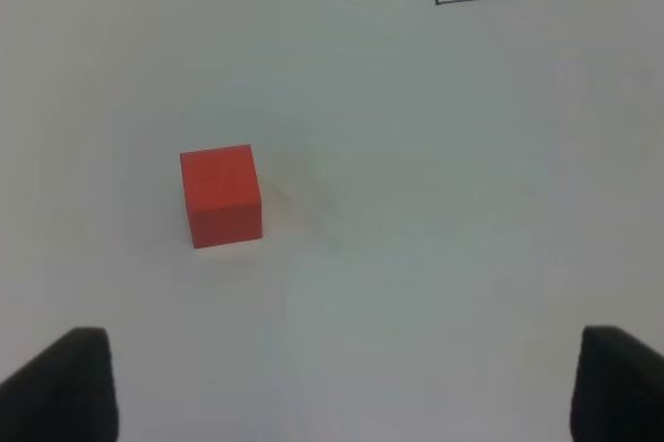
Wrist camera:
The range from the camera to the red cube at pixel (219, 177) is 37.1 centimetres.
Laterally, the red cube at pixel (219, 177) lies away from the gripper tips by 6.2 centimetres left.
